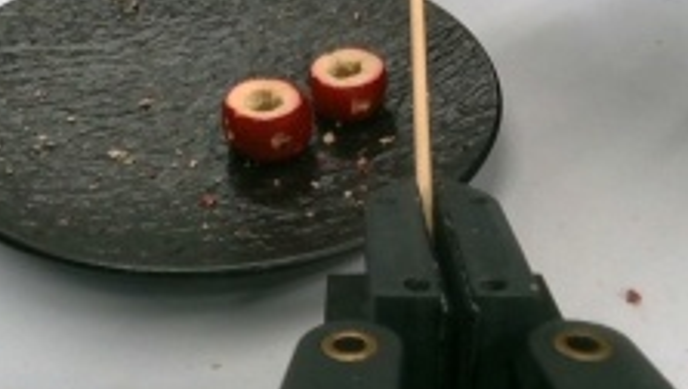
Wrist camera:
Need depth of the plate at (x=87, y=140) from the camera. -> Approx. 0.234m.
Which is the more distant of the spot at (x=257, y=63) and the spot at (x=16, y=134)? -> The spot at (x=257, y=63).
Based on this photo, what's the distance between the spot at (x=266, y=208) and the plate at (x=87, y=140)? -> Approx. 0.072m.
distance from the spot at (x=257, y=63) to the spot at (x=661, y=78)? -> Approx. 0.185m.
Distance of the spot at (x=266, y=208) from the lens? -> Approx. 0.211m.
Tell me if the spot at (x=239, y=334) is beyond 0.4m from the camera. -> No.
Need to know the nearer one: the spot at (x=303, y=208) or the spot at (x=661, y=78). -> The spot at (x=303, y=208).
